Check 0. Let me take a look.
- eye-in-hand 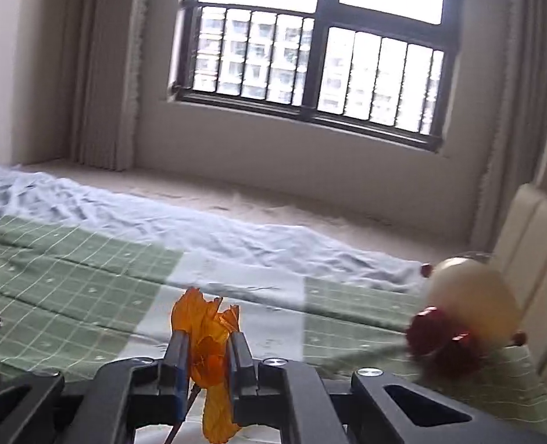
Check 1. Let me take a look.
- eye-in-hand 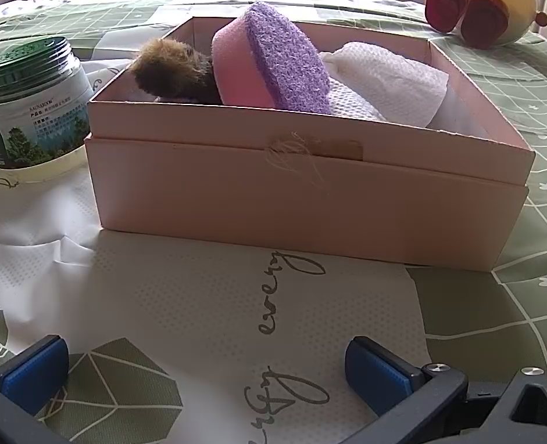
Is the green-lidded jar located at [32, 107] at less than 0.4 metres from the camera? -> yes
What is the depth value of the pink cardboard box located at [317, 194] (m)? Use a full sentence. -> The depth of the pink cardboard box located at [317, 194] is 0.18 metres.
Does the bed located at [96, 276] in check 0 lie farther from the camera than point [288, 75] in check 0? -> no
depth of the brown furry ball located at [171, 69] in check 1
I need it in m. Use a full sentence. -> The brown furry ball located at [171, 69] in check 1 appears at a camera distance of 0.19 metres.
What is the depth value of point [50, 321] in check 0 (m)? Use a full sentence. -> The camera sees point [50, 321] in check 0 at a depth of 0.68 metres.
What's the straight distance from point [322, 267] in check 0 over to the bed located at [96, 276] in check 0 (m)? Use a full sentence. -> The estimated distance from the bed located at [96, 276] in check 0 to point [322, 267] in check 0 is 0.57 metres.
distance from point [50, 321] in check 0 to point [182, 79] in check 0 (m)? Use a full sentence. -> The real-world distance between point [50, 321] in check 0 and point [182, 79] in check 0 is approximately 1.73 metres.
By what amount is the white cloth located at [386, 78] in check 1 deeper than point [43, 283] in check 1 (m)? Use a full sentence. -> Seen from the camera, the white cloth located at [386, 78] in check 1 lies further off than point [43, 283] in check 1 by about 0.09 metres.
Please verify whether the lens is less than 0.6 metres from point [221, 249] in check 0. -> no
